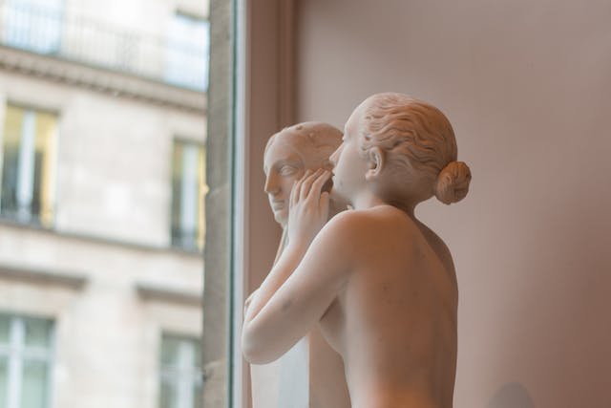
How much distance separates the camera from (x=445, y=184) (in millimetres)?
3025

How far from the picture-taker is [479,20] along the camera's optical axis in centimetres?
389

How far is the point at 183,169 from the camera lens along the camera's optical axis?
7.67 meters

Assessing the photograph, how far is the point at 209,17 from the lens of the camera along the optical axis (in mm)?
4868

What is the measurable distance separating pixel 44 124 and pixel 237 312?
9.53ft

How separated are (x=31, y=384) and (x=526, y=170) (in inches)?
111

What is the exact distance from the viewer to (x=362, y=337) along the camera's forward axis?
2983 mm

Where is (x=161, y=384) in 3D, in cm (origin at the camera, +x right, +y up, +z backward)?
(-55, -69, -689)

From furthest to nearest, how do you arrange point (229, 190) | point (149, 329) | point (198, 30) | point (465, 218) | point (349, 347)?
point (149, 329)
point (198, 30)
point (229, 190)
point (465, 218)
point (349, 347)

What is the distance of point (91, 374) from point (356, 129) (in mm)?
3758

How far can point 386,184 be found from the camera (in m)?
3.11

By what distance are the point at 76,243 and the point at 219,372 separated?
2.85 meters

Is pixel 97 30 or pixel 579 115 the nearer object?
pixel 579 115

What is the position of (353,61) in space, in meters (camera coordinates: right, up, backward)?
(0.12, 0.34, -4.35)

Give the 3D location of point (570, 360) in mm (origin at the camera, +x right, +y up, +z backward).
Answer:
(501, -296, -3407)

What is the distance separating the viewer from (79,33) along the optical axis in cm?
652

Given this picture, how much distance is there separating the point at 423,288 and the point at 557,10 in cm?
88

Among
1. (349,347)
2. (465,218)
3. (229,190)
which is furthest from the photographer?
(229,190)

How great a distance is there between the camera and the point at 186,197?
7.67 m

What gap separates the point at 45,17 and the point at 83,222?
136 centimetres

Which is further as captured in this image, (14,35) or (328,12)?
(14,35)

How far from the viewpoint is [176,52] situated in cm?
652

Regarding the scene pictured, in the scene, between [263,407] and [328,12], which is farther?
[328,12]
